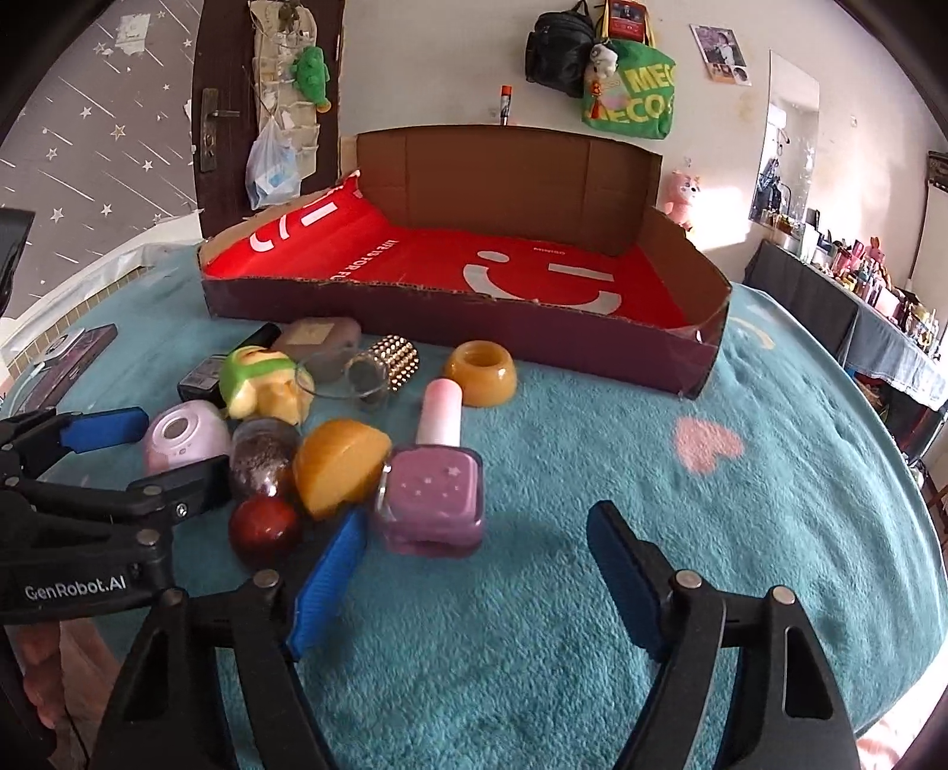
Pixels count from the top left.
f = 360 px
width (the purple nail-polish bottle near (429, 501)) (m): 0.033
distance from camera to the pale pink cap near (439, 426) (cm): 14.1
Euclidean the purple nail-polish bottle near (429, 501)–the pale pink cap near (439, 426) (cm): 3.8
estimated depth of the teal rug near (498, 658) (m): 0.089
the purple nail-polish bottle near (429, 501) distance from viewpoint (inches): 4.3
